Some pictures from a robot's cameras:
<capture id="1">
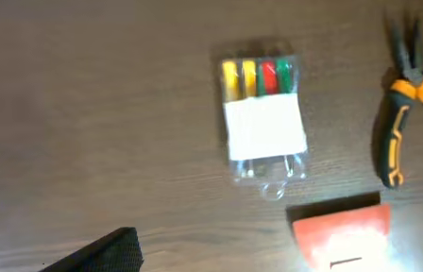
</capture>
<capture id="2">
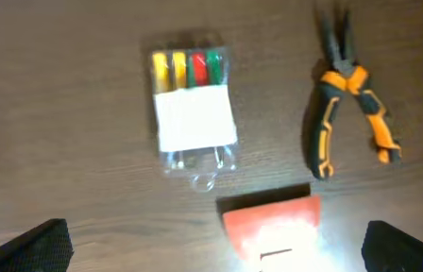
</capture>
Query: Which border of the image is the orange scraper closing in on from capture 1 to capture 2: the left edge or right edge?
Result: left edge
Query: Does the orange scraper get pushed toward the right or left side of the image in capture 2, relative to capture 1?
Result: left
